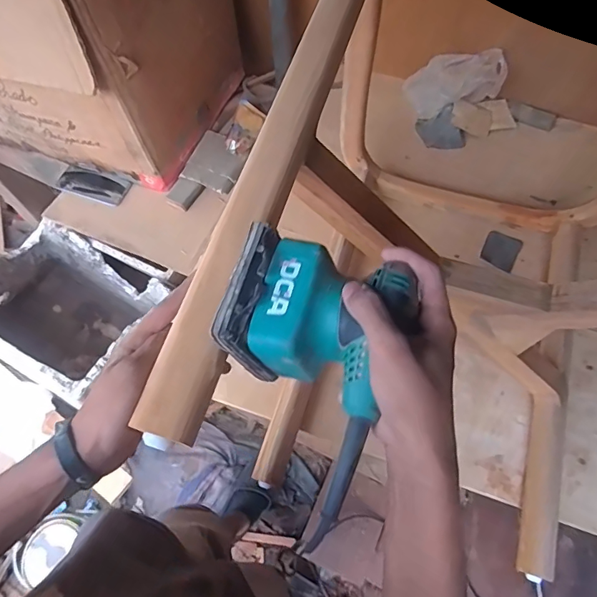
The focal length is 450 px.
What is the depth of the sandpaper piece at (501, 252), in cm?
99.7
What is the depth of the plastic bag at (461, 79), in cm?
109.3
